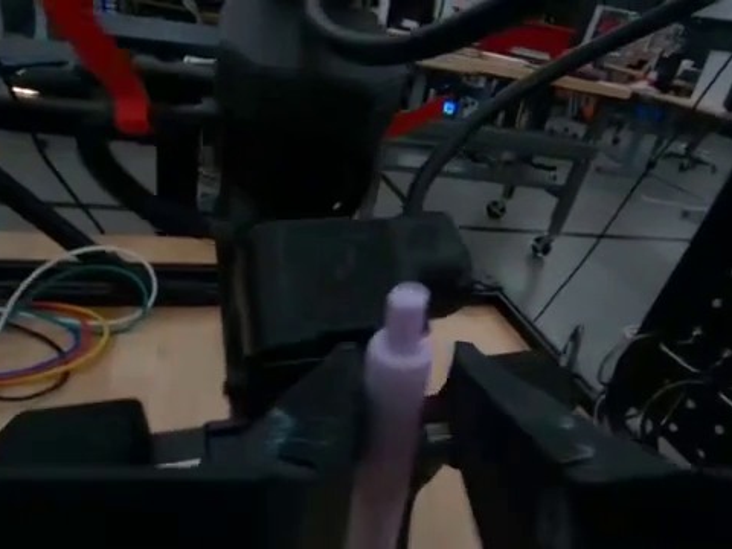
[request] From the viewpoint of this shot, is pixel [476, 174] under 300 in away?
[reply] Yep
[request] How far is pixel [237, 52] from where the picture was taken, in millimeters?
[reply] Approx. 154 mm
